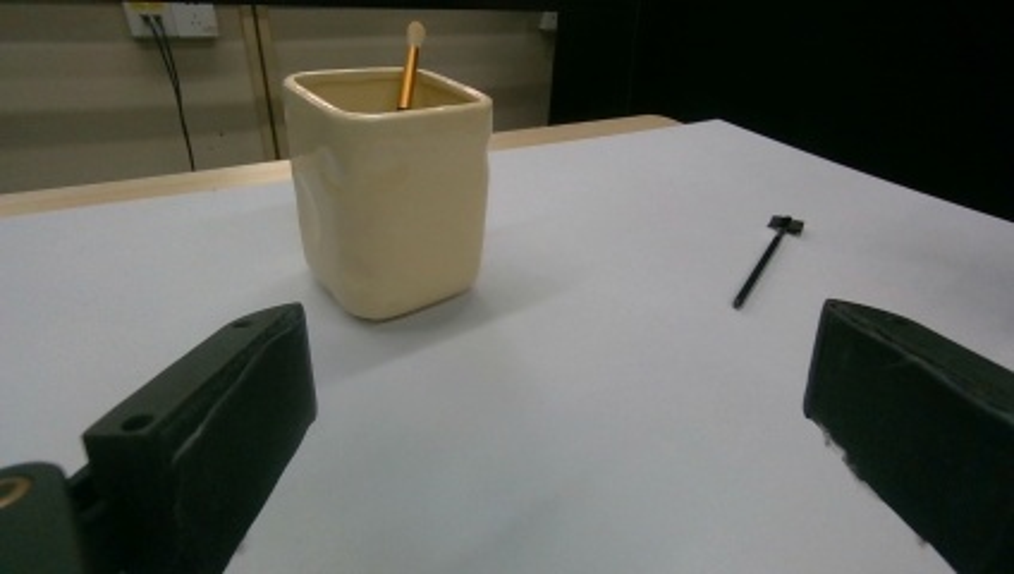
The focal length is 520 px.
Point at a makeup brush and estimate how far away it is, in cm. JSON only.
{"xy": [417, 29], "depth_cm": 28.3}
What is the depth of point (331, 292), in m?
0.280
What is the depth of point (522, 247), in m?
0.358
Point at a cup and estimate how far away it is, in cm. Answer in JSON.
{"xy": [388, 166], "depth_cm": 22.4}
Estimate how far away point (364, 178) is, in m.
0.223
